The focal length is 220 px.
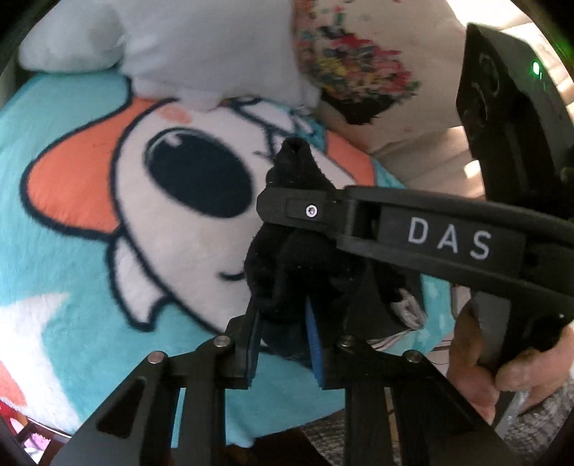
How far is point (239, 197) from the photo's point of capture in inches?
7.38

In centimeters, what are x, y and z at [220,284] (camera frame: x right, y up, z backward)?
(-4.6, -3.2, -15.1)

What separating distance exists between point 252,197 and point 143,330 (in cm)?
14.2

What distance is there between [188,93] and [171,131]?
5.6 cm

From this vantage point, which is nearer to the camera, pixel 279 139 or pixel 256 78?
pixel 256 78

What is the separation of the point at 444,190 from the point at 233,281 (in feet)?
2.241

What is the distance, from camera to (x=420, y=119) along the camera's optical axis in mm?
249

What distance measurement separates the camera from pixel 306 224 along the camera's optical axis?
8.1cm

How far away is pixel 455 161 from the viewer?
1.349 feet

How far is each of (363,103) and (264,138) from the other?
5.89 inches

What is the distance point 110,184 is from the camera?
0.119 metres

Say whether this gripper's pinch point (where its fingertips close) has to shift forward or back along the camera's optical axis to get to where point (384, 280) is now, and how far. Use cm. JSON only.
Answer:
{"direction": "forward", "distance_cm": 10.8}

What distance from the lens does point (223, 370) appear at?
0.211 feet

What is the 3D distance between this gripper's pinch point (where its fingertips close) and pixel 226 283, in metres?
0.048

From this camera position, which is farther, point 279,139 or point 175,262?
point 279,139

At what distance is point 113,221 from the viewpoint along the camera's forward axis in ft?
0.377

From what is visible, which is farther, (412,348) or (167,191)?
(412,348)

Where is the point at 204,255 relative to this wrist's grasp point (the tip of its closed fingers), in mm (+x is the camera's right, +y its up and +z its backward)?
(-57, 24, -20)

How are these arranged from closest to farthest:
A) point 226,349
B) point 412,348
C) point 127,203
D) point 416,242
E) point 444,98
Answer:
point 416,242, point 226,349, point 127,203, point 444,98, point 412,348

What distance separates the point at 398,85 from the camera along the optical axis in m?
0.196

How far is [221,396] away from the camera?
0.175 ft

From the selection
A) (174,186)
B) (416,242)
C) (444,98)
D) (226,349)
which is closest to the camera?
(416,242)

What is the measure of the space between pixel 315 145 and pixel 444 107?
204 mm

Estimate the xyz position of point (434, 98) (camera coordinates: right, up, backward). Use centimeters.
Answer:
(19.8, 18.7, -19.4)

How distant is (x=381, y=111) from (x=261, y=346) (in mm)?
320

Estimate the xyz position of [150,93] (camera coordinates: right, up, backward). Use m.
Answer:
(-0.135, 0.148, -0.153)

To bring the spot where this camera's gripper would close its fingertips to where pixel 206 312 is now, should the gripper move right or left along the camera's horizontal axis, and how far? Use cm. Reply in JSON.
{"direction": "left", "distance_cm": 5.3}
